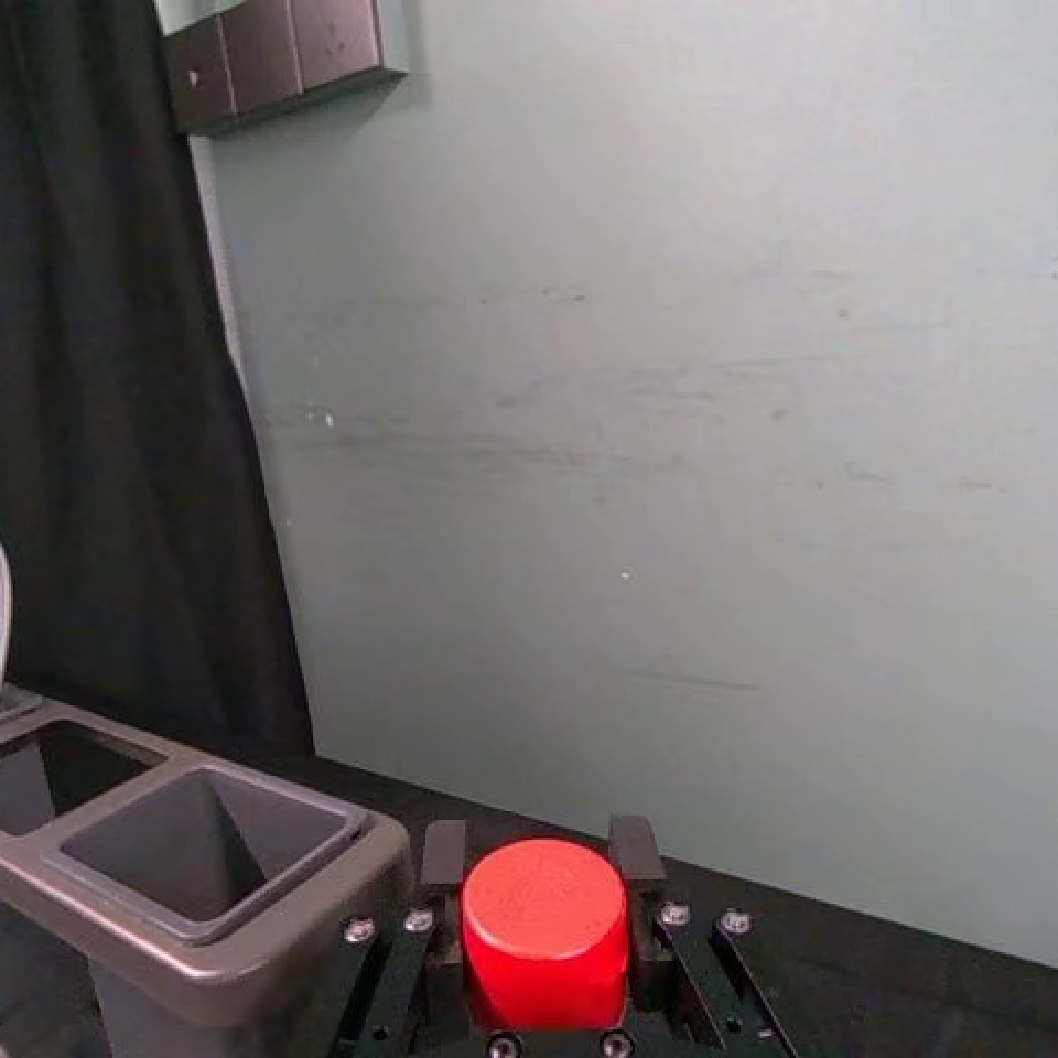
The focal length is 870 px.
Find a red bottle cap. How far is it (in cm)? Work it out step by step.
Location: (541, 902)
Endpoints: (463, 937), (626, 930)
Apparent size = √((626 − 463)² + (937 − 930)²) = 163 px
Actual size ≈ 2.4 cm
Depth = focal length × actual size / apparent size = 870 × 2.4 / 163 = 12.8 cm
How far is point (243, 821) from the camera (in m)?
0.232
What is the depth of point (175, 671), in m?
0.921
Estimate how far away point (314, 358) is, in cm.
87.1
